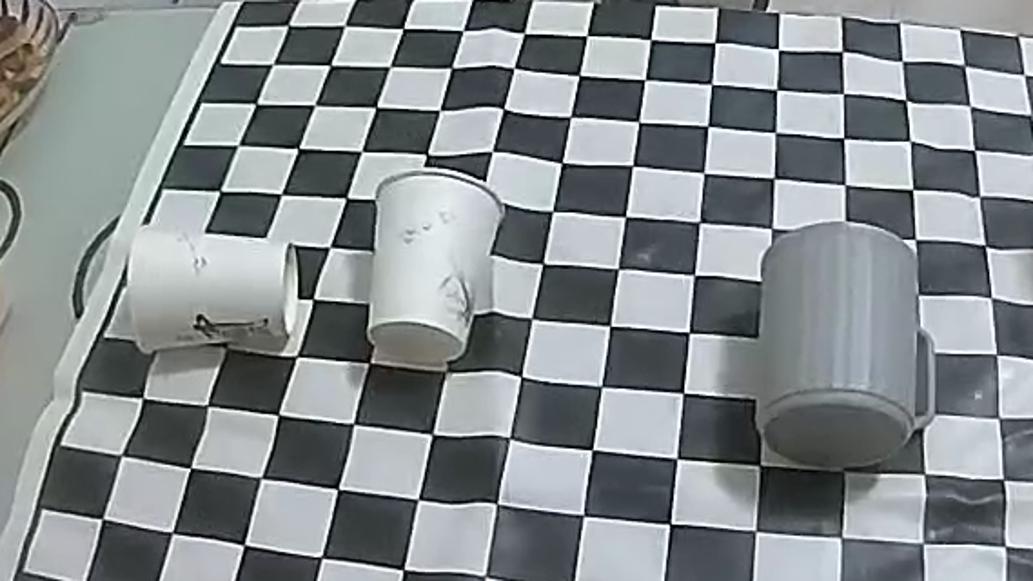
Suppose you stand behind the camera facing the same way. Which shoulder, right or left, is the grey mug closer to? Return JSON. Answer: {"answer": "right"}
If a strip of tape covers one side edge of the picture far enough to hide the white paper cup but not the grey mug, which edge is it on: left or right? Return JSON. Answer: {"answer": "left"}
